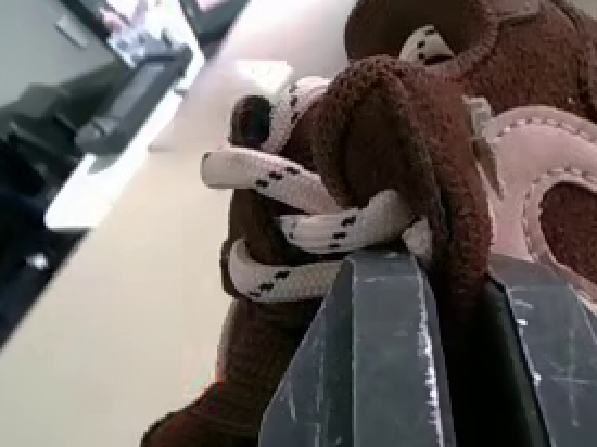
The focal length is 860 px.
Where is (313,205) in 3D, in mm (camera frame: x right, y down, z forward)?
(2, -2, 118)

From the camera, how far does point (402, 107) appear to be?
102 millimetres

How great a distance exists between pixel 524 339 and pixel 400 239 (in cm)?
3.0

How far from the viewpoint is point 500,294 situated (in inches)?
3.33

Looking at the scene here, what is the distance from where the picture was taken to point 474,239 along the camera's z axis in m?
0.09

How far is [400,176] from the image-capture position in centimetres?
10.1

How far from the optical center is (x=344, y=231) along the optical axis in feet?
0.35

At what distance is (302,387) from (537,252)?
0.175 ft

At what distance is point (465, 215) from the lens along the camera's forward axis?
0.301ft

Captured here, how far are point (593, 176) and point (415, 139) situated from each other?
4.1 cm

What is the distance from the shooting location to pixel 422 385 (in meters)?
0.07

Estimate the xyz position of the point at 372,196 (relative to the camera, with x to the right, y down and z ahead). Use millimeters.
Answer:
(9, -3, 107)

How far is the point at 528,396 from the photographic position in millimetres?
68

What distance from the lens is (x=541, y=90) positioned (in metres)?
0.13

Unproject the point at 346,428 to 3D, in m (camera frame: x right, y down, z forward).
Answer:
(0.004, 0.016, 0.066)
